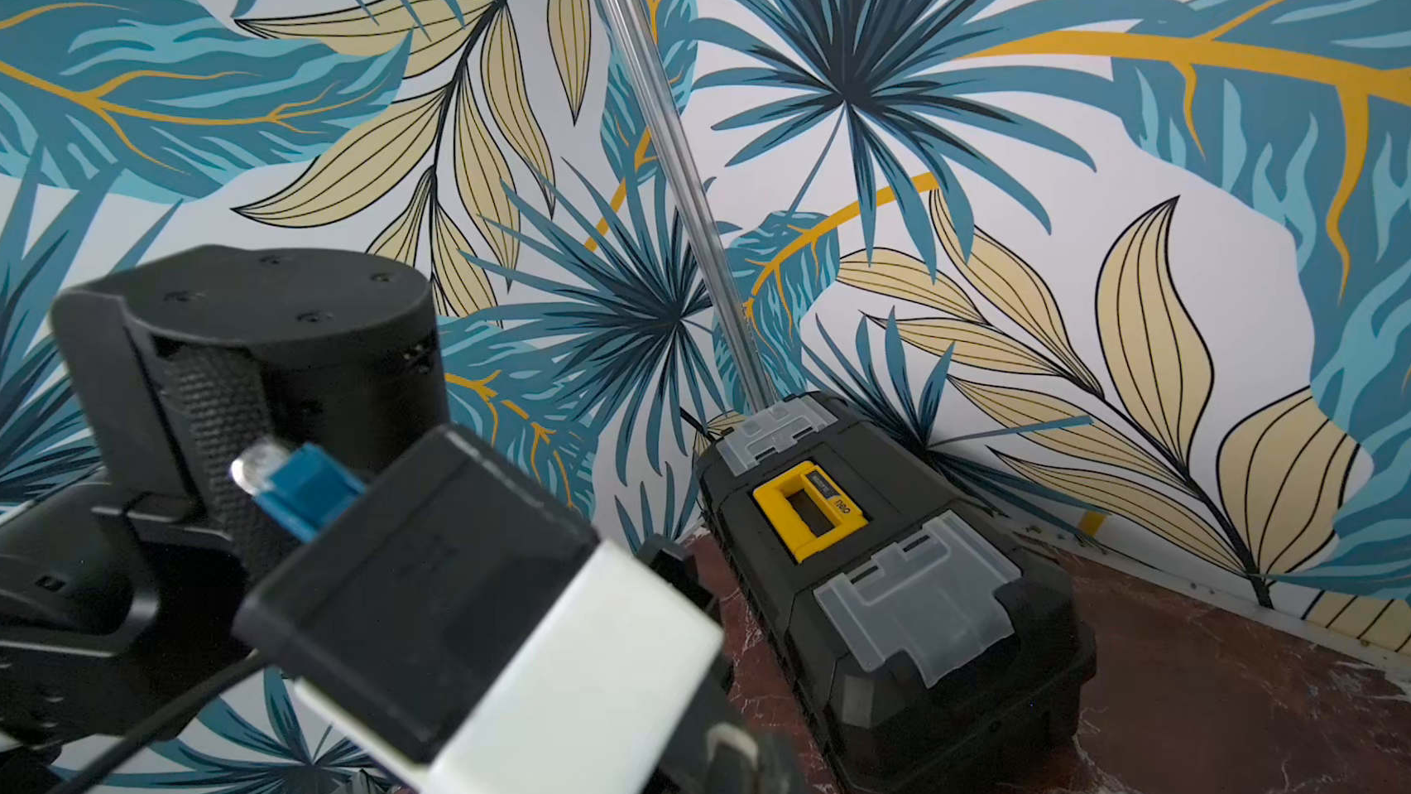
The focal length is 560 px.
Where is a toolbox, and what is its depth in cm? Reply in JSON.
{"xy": [933, 642], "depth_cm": 37.1}
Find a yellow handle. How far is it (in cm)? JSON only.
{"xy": [805, 480], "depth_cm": 56.0}
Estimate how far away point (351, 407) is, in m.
0.127
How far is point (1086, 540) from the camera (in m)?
0.629
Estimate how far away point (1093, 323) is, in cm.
50.1
